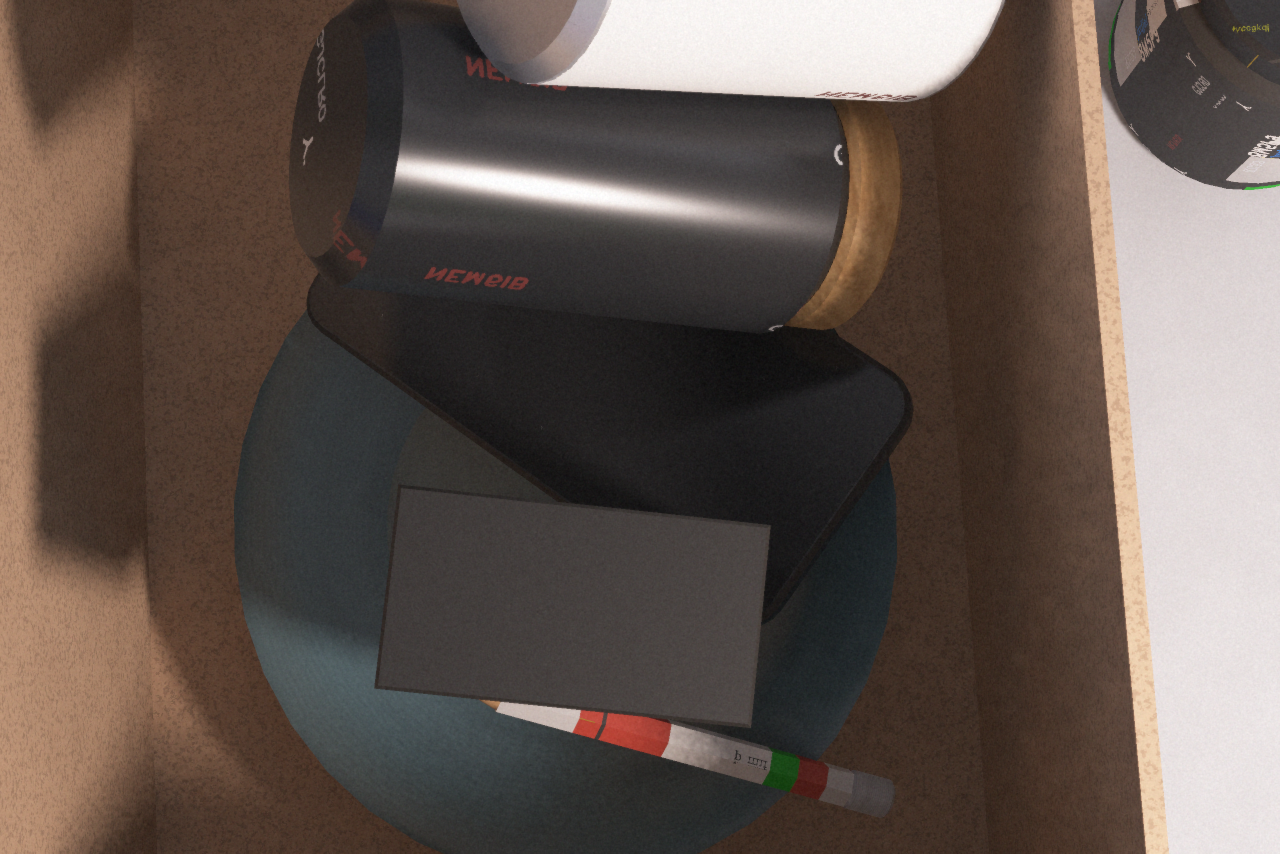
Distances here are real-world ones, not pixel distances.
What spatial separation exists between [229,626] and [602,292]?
0.721 ft

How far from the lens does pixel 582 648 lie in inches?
19.05

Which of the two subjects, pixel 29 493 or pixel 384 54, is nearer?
pixel 384 54

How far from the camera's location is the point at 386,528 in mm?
642

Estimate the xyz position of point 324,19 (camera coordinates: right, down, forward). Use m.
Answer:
(-0.100, -0.129, 0.706)

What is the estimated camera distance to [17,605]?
53.6 cm

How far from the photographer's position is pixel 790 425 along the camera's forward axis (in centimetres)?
57.4

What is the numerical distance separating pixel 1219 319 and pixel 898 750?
16.8cm

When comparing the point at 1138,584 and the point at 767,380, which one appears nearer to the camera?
the point at 1138,584

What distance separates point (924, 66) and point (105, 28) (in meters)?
0.281

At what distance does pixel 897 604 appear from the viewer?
68.1 cm

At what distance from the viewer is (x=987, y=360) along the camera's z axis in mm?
621

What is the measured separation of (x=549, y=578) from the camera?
0.485 metres

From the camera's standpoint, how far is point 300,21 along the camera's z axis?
0.706m

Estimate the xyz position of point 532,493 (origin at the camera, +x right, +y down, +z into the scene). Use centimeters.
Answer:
(-3.0, 1.9, 62.9)

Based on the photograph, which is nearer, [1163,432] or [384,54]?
[384,54]

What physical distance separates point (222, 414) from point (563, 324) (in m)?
0.146

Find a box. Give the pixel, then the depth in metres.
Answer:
(573, 606), 0.485 metres
